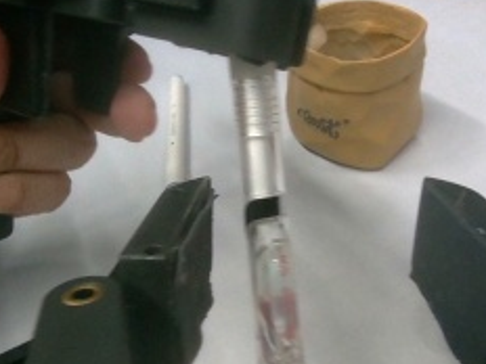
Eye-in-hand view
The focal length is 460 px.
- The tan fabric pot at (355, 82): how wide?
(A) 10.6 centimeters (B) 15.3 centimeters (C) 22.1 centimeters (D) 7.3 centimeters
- (D)
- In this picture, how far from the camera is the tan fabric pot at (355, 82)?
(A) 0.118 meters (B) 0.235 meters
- (B)
